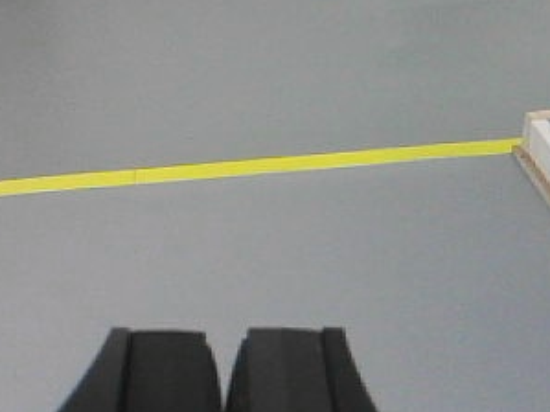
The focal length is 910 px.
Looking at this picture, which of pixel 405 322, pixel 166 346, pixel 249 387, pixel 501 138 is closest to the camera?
pixel 249 387

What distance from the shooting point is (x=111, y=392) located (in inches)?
4.62

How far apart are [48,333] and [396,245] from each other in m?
0.60

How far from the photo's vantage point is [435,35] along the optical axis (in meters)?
2.27

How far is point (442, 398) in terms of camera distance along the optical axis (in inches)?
50.91

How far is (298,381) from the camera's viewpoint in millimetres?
129

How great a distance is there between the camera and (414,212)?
1.65 meters

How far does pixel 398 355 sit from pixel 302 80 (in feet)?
2.94

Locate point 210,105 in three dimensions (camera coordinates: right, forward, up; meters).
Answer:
(-0.143, 2.000, 0.222)

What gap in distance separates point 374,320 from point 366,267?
0.13 m

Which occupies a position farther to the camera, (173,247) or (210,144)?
(210,144)

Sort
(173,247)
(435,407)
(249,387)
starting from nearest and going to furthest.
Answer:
1. (249,387)
2. (435,407)
3. (173,247)

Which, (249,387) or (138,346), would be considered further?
(138,346)

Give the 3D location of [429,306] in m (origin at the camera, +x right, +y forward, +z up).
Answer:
(0.241, 1.450, -0.156)

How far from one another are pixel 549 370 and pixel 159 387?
1.29 meters

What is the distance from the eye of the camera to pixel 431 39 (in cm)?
224.6

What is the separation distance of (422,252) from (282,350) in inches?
55.75

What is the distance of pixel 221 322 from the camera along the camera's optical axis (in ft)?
4.67

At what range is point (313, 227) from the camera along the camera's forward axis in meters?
1.62

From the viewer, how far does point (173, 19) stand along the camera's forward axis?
2392 millimetres

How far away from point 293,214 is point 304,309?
0.26 metres

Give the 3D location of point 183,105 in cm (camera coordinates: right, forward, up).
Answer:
(-20.4, 200.3, 22.3)

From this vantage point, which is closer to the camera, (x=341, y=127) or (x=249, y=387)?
(x=249, y=387)
